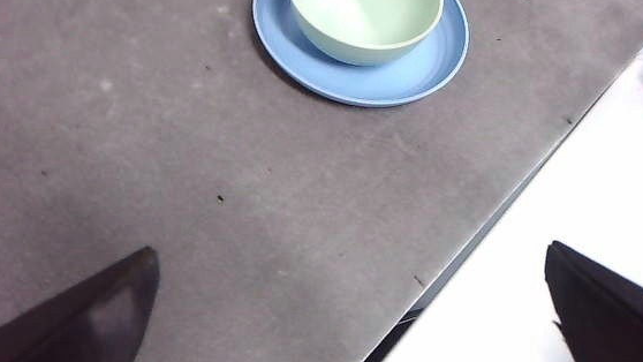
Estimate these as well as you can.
The sideways correction needed to align the end effector with the blue plate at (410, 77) is 5.0 centimetres right.
Projected onto the approach axis, the distance from the fingertips to the blue plate comes to 35.7 centimetres.
